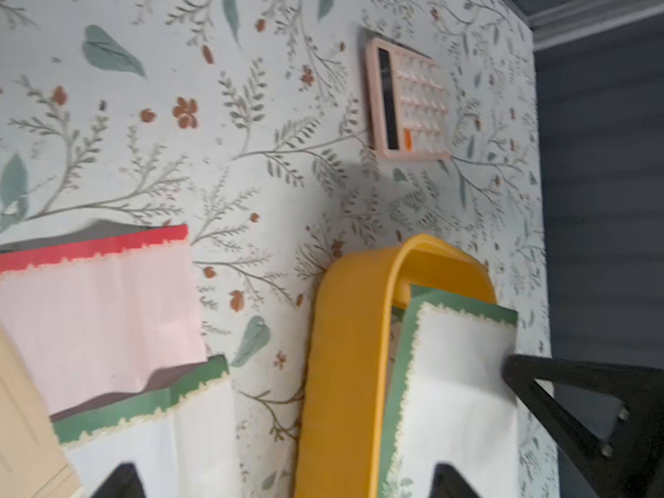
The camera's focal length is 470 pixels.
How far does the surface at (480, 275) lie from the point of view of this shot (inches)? 14.3
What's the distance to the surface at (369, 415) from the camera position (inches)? 10.0
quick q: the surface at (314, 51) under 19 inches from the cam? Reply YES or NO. YES
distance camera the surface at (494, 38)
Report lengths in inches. 23.2
